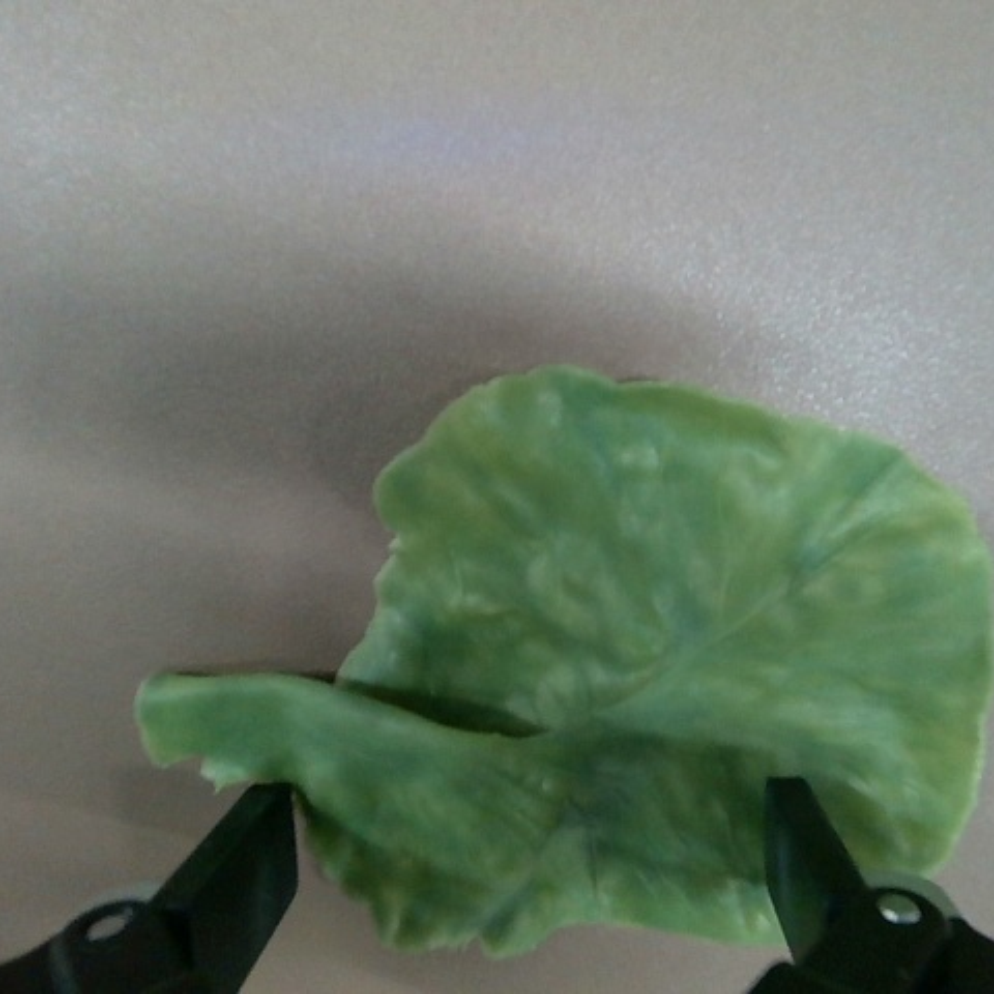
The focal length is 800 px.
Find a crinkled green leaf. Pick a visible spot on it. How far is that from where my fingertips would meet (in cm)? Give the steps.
Where the fingertips would meet: at (531, 792), depth: about 16.4 cm
Crinkled green leaf: at (665, 595), depth: about 13.6 cm
Forward = object depth - fingertip depth = 13.6 - 16.4 = -2.8 cm
Right of the fingertips: about 2.5 cm
Down from the fingertips: about -4.4 cm
Distance = sqrt(forward^2 + right^2 + down^2) = sqrt((-2.8)^2 + 2.5^2 + (-4.4)^2) = 5.8 cm
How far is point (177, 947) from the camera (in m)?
0.108
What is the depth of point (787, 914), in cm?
13.1
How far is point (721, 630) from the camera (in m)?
0.136
